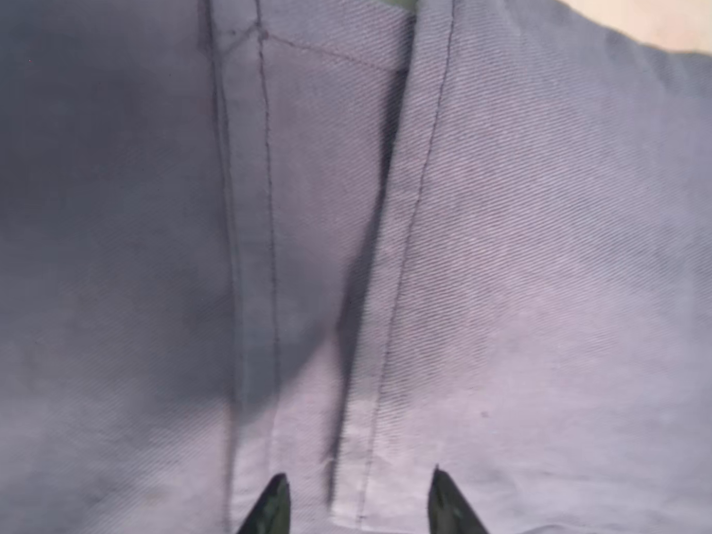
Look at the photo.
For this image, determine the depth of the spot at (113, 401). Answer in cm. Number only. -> 12.1
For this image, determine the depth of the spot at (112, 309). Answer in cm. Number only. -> 11.8
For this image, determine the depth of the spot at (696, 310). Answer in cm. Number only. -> 16.9
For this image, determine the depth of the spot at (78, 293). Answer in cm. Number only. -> 11.5
